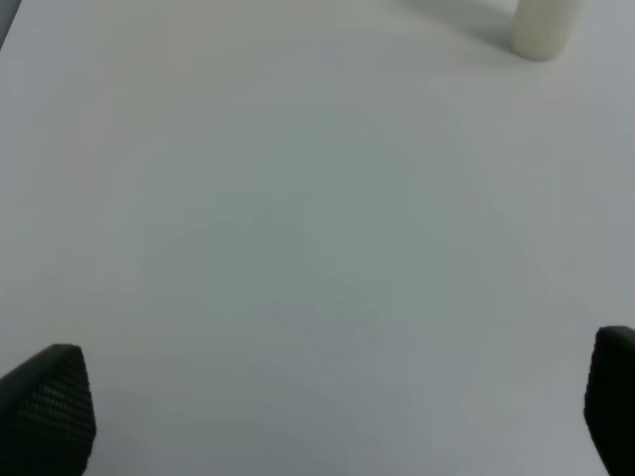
Measure how far the point at (x=554, y=162) and the point at (x=129, y=360) are from each other.
A) 4.8 inches
B) 13.0 inches
C) 2.9 inches
D) 7.9 inches
=> B) 13.0 inches
Distance of the point at (x=456, y=185) relative to the point at (x=230, y=385)?
A) 3.9 inches
B) 8.4 inches
=> B) 8.4 inches
What's the camera's distance to the point at (x=485, y=307)?
A) 9.5 inches
B) 15.6 inches
=> B) 15.6 inches
Estimate how far the point at (x=266, y=224) lies from the point at (x=485, y=307) in the physical scene.
A) 1.9 inches
B) 6.2 inches
C) 3.4 inches
=> B) 6.2 inches
What's the distance from my viewpoint to the point at (x=554, y=162)?
A) 10.2 inches
B) 32.1 inches
C) 18.1 inches
D) 5.8 inches
=> C) 18.1 inches
At what distance from the camera does the point at (x=230, y=385) appear?
A) 1.5 inches
B) 6.8 inches
C) 14.3 inches
D) 3.2 inches
=> C) 14.3 inches
